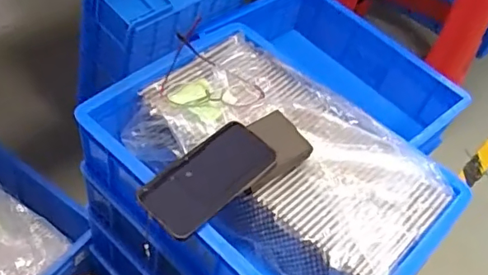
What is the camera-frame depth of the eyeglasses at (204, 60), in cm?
70.3
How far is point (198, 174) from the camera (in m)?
0.58
